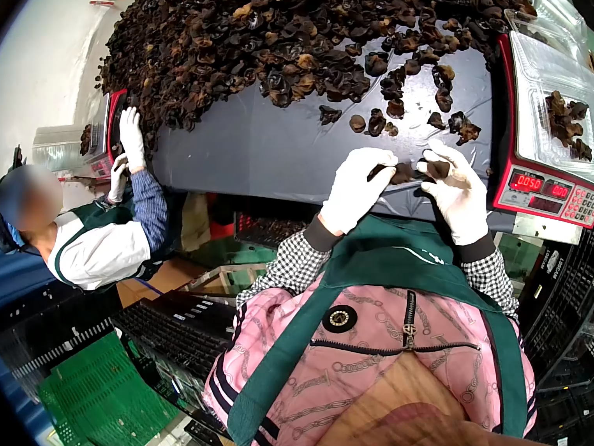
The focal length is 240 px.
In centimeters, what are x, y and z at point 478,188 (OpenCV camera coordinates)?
(25.2, -4.8, 26.1)

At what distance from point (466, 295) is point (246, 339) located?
9.47 inches

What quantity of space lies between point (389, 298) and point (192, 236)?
87.2 cm

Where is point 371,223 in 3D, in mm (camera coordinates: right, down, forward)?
(137, 1, 427)

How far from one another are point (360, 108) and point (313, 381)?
0.408 metres

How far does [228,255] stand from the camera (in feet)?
5.330

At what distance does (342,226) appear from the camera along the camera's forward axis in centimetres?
35.8

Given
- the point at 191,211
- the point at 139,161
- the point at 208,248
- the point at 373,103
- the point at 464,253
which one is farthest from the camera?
the point at 208,248

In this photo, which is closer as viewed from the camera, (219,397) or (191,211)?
(219,397)

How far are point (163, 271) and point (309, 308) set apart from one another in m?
2.247

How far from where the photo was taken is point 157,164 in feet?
2.036

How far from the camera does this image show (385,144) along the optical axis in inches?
15.05

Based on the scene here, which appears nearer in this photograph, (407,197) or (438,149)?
(438,149)

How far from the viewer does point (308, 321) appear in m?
0.222

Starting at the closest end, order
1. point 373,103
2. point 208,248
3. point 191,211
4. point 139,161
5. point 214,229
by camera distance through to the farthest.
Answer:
point 373,103, point 139,161, point 191,211, point 214,229, point 208,248

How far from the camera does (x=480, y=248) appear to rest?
289 mm

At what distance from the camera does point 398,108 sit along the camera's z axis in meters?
0.349

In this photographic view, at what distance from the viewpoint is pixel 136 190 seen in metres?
0.560

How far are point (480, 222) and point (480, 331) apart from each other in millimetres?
174

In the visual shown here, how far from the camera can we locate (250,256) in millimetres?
1540

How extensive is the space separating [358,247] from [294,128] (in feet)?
0.835

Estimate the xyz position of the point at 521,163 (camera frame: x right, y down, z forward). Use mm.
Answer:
(329, -88, 226)

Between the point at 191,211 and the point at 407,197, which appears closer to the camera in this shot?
the point at 407,197
